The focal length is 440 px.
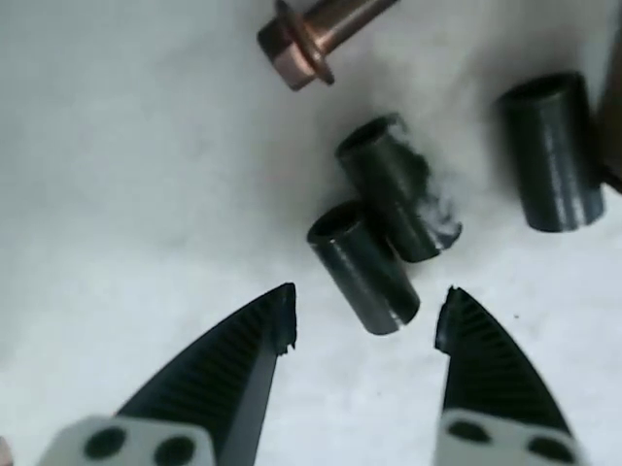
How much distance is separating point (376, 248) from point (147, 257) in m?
0.07

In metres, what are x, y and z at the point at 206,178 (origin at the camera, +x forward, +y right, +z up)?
(0.119, -0.031, 0.015)

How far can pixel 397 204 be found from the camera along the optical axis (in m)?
0.11

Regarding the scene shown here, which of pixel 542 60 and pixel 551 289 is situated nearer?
pixel 542 60

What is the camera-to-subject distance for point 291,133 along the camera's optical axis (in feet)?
0.38

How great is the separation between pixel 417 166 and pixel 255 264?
0.06 meters

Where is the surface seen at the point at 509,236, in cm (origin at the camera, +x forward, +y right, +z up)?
(12.8, 5.5, -0.1)

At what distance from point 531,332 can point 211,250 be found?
10.5 centimetres

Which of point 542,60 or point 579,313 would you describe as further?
point 579,313

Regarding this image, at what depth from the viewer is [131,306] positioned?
0.442 ft

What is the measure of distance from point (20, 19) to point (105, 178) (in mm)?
41

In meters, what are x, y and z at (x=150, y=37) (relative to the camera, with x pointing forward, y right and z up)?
(0.104, -0.041, 0.046)

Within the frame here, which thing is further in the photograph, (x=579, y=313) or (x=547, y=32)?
(x=579, y=313)

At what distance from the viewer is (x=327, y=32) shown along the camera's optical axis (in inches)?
3.67

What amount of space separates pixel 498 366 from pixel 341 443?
0.293ft

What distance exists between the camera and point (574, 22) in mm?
104

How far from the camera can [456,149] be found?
11.7cm

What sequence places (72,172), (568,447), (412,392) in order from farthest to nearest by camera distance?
(412,392) > (72,172) > (568,447)

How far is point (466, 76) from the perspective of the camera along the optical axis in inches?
4.32

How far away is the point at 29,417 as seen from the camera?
151 millimetres

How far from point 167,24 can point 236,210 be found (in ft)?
0.16

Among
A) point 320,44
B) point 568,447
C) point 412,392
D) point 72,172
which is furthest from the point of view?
point 412,392

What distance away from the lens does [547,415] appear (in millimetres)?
80
